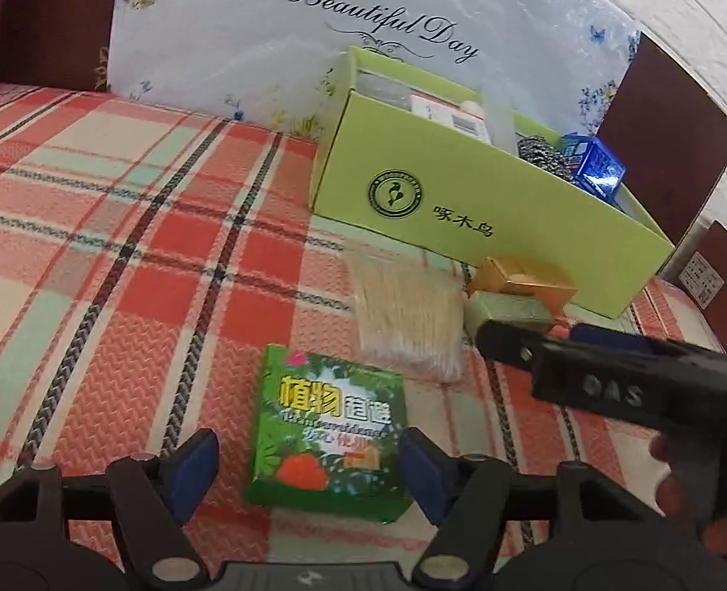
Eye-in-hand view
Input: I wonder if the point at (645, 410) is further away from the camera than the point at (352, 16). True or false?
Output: False
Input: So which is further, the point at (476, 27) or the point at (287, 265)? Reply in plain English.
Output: The point at (476, 27) lies farther out.
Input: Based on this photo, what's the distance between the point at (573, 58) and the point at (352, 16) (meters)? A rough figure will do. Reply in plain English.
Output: Around 0.21 meters.
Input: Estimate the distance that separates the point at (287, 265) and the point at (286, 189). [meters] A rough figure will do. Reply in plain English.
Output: Best guess: 0.08 meters.
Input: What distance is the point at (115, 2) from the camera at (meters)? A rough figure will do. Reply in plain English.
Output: I'd estimate 0.30 meters.
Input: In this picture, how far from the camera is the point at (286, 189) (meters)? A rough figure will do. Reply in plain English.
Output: I'd say 0.30 meters.
